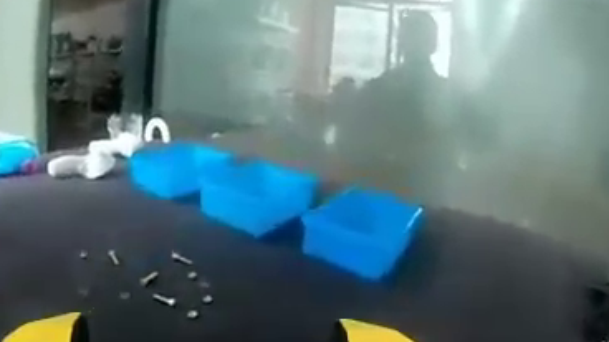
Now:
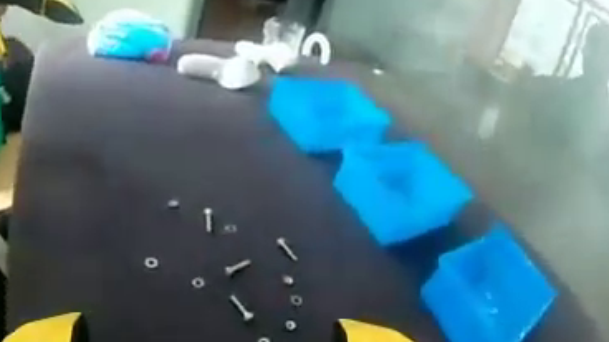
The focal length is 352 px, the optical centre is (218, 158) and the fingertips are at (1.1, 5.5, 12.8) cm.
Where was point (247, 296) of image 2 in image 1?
[166, 291]
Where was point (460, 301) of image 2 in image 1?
[341, 240]
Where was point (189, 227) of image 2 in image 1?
[101, 265]
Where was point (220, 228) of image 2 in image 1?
[125, 261]
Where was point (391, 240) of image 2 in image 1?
[263, 231]
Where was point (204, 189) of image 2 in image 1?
[103, 242]
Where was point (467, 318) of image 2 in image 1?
[353, 248]
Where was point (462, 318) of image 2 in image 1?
[349, 250]
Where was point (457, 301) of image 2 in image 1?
[338, 241]
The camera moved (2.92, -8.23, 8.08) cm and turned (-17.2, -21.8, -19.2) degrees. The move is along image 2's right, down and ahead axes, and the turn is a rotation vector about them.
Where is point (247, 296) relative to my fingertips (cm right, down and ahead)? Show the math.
In image 1: (166, 291)
Lens distortion: small
Without the rotation = (166, 291) rotated by (17.2, 21.8, 19.2) degrees = (278, 179)
Shift in y = 179 - 296 = -117 px
Pixels from centre = 179 - 158 = 21 px
Depth = (focal length * move down - pixels from centre * move ahead) / shift = (352 * (-8.23) - 21 * 8.08) / (-117) = (-2896.96 - 169.68) / (-117) = -3066.64 / (-117) = 26.2 cm
Right of the camera: about 2.3 cm
Down from the camera: about 10.9 cm
From the fingertips = (right, down, depth) - fingertips = (2.3, 10.9, 26.2) - (1.1, 5.5, 12.8) = (1.2, 5.4, 13.4) cm
Between the fingers? no
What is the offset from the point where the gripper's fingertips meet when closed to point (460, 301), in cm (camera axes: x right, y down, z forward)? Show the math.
In image 1: (341, 240)
Lens distortion: too large to triangulate
Depth by eye: about 24.1 cm
Right of the camera: about 21.7 cm
Down from the camera: about 12.9 cm
From the fingertips = (right, down, depth) - fingertips = (21.7, 12.9, 24.1) - (1.1, 5.5, 12.8) = (20.6, 7.4, 11.3) cm
Between the fingers? no
